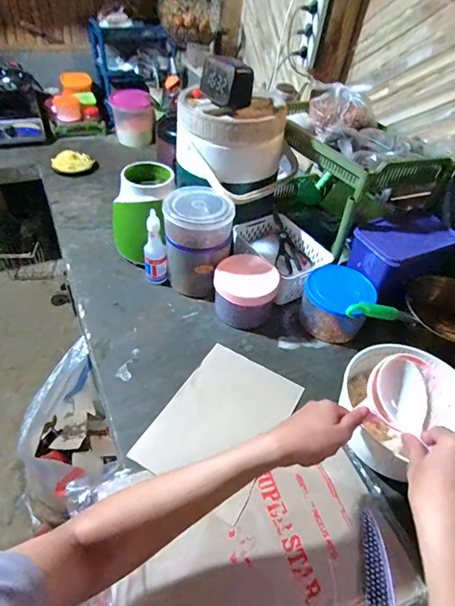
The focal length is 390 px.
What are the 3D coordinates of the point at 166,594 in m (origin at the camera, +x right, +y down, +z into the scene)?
(-0.077, 0.365, 0.489)

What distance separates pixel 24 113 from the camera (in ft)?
6.293

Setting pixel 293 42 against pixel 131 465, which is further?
pixel 293 42

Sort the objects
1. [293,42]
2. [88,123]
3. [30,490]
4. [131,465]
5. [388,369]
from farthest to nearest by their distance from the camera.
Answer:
[88,123] → [30,490] → [293,42] → [131,465] → [388,369]

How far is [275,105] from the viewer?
0.844 meters

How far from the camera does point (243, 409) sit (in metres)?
0.684

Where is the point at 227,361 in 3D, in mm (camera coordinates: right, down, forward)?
(-1, 109, 732)

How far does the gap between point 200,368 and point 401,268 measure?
1.427 ft

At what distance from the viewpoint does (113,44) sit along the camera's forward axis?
195.6 cm

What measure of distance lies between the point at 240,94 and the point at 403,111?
486 millimetres

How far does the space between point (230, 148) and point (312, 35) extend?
54.2 cm

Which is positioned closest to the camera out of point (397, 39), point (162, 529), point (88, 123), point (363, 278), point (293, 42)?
point (162, 529)

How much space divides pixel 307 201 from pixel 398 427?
798 millimetres

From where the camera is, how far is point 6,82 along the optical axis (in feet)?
6.143

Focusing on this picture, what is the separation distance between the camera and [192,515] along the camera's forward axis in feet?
1.423

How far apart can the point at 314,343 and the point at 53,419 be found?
38.02 inches

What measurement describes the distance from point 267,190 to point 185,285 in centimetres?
28.0

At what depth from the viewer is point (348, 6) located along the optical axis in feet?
3.427

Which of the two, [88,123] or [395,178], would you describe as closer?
[395,178]

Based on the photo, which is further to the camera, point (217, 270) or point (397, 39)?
point (397, 39)

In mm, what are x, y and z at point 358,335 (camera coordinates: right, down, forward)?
(267, 67, 797)

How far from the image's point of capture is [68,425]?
50.19 inches

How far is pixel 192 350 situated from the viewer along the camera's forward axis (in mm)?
753
